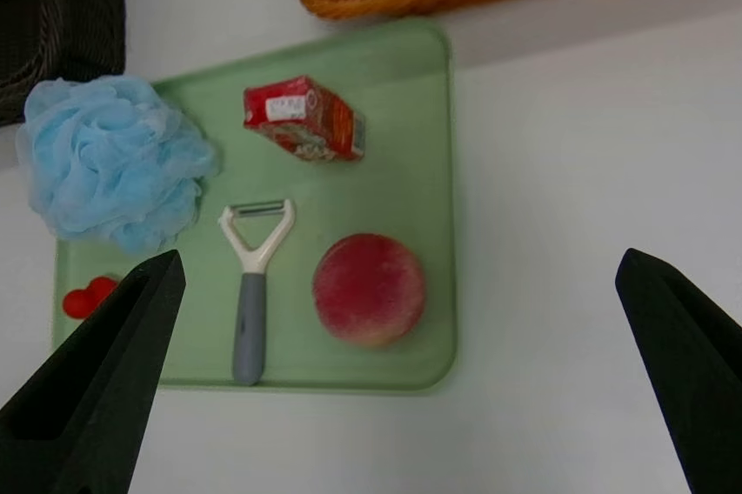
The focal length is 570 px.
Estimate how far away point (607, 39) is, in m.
0.356
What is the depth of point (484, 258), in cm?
37.5
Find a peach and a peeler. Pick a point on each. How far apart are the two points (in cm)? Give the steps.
Peach: at (370, 283), depth ≈ 33.7 cm
Peeler: at (254, 257), depth ≈ 43.2 cm
Difference in the image plane ≈ 8.8 cm
Depth difference = 43.2 - 33.7 = 9.5 cm
Total distance = √(difference in the image plane² + depth difference²) = √(8.8² + 9.5²) = 12.9 cm
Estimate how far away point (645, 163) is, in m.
0.341
